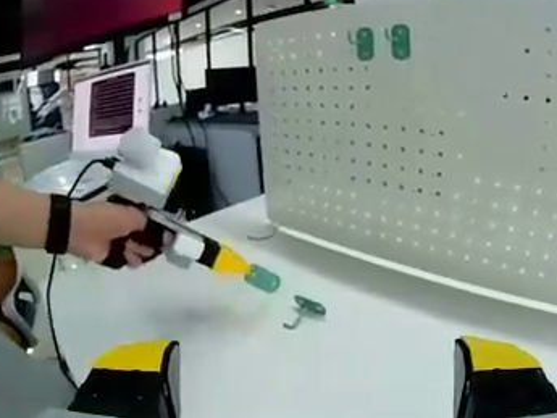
**Question:** What's the camera depth reading for point (420, 123)? (in inches) Just the number.
**Answer:** 14.9

**Question:** Find the real distance, not the image one, between point (247, 246) and point (364, 100). (in inches) Just the number.
**Answer:** 12.2

**Question:** Tell me how far into the scene point (364, 100) sits, measured from the camera. (in inches) Just the number.
**Answer:** 16.7

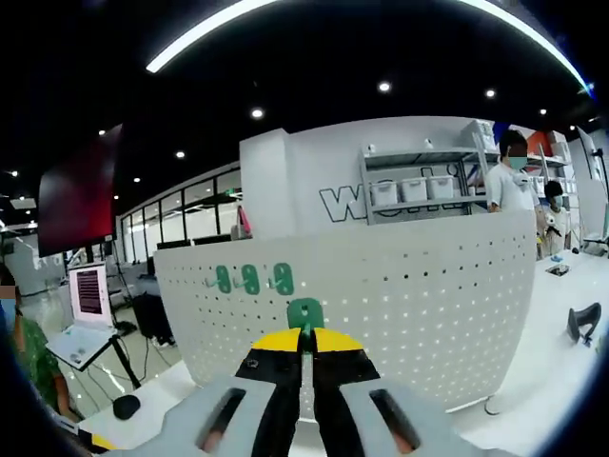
**Question:** What's the camera depth reading for the white wall at (296, 180)? (in inches) Just the number.
**Answer:** 108.9

**Question:** Find the real distance, not the image one, between the dark ceiling at (314, 76) and the white wall at (296, 180). (in inches) Just the number.
**Answer:** 59.5

**Question:** Tell me how far into the scene the white perforated mounting plate at (400, 304) sits, measured from the camera. (in inches) Just the number.
**Answer:** 8.7

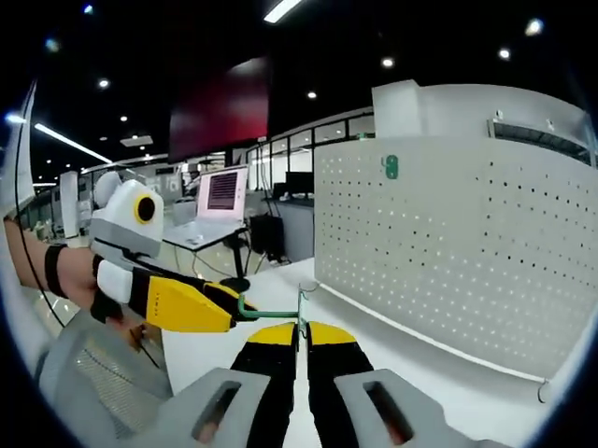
**Question:** What's the camera depth reading for the loose green hook at (281, 315)? (in inches) Just the number.
**Answer:** 4.7

**Question:** Find the real distance, not the image one, between point (204, 194) and point (214, 82). (in inches) Just the number.
**Answer:** 20.6

**Question:** Tell me how far into the scene the monitor at (222, 191) sits, measured from the camera. (in inches) Just the number.
**Answer:** 31.1

